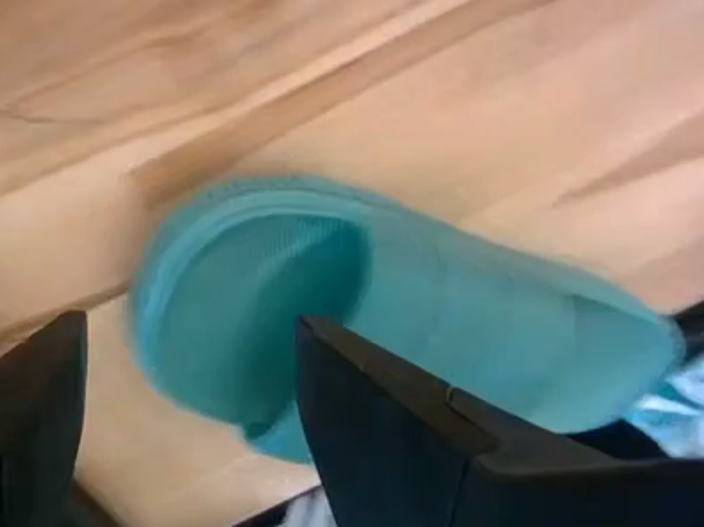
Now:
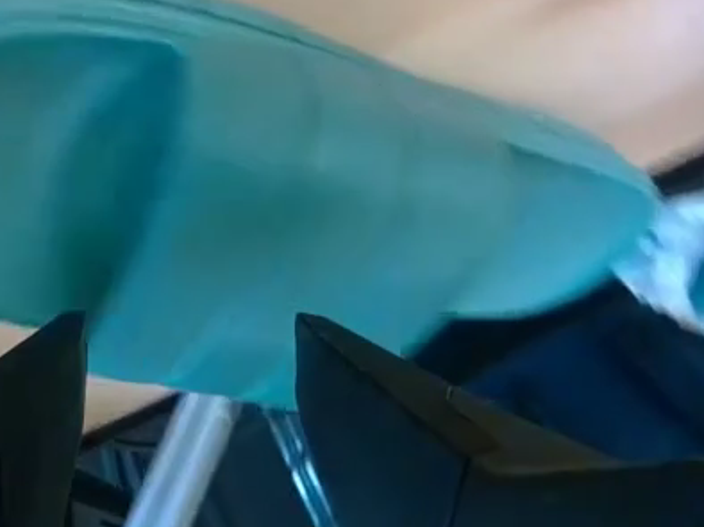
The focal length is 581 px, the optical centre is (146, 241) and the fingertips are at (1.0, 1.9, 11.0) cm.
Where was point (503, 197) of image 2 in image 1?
[565, 329]
